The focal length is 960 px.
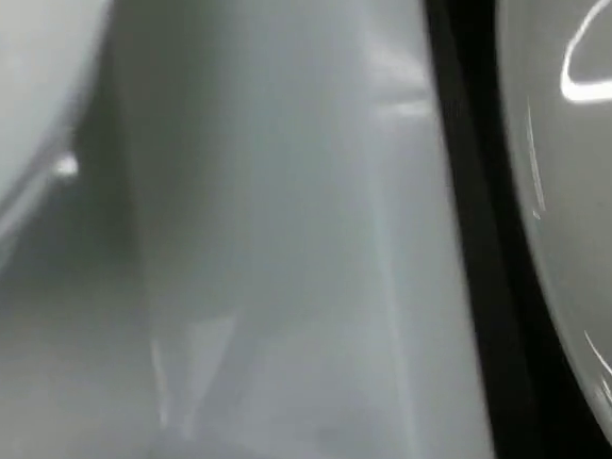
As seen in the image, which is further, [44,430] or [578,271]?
[578,271]

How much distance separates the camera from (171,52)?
11.54 inches

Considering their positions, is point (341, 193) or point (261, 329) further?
point (261, 329)

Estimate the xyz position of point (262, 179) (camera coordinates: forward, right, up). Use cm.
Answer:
(24.6, -1.1, 1.3)

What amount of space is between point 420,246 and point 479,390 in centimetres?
3.3

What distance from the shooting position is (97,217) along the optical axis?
0.324 m

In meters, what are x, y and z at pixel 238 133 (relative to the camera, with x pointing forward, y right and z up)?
(0.256, -0.018, 0.025)

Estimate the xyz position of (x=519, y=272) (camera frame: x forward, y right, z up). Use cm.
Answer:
(38.2, 8.3, -1.7)

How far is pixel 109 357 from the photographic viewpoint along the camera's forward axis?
315 millimetres

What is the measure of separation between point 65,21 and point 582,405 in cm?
26.0

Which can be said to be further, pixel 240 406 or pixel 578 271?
pixel 578 271

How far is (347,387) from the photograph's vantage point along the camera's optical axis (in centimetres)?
21.4

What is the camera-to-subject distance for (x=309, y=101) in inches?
8.81

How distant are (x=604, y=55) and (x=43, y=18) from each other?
0.942ft

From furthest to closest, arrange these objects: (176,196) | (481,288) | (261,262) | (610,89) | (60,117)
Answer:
(610,89)
(481,288)
(176,196)
(261,262)
(60,117)

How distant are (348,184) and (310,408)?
0.190 feet

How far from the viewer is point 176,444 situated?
31.1cm

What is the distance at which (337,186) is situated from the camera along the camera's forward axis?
21.4cm

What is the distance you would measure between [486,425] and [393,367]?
0.024 metres

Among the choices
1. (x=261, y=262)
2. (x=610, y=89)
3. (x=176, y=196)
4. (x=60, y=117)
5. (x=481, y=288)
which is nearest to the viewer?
(x=60, y=117)

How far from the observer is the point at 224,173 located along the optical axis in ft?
0.875

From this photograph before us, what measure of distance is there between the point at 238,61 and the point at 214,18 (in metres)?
0.019

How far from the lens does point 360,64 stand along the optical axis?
0.690 feet
